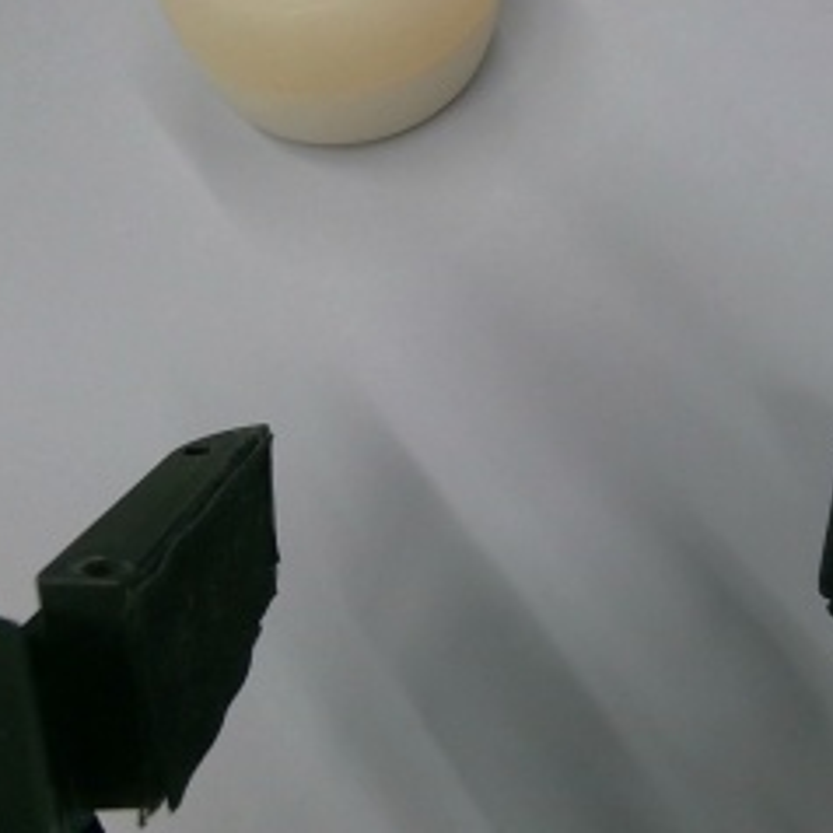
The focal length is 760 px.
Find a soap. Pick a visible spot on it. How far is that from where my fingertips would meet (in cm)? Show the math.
Where the fingertips would meet: pixel (535, 456), depth ≈ 11.2 cm
Soap: pixel (334, 50), depth ≈ 13.2 cm
Forward = object depth − fingertip depth = 13.2 − 11.2 = 2.0 cm
Right of the fingertips ≈ -3.3 cm
Down from the fingertips ≈ -6.9 cm
Total distance = √(forward² + right² + down²) = √(2.0² + (-3.3)² + (-6.9)²) = 7.9 cm
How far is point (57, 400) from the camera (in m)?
0.147
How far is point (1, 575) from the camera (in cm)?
13.7
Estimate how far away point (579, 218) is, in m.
0.145
